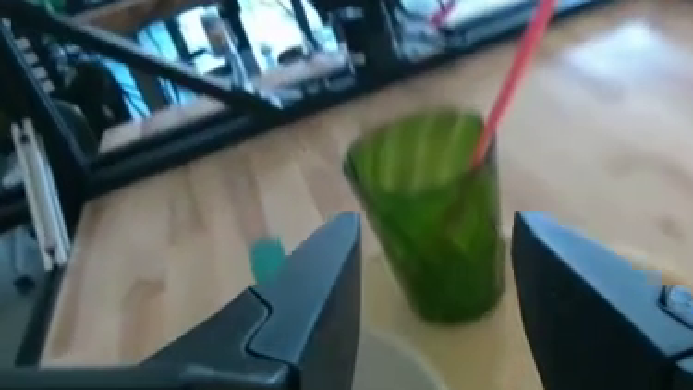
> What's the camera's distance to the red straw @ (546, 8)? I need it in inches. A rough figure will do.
9 in
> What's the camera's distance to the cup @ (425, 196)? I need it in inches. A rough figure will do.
12 in
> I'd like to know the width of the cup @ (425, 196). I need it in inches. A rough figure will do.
3 in
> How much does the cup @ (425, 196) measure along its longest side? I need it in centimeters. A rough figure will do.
13 cm
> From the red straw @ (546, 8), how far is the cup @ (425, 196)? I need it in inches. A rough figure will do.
5 in
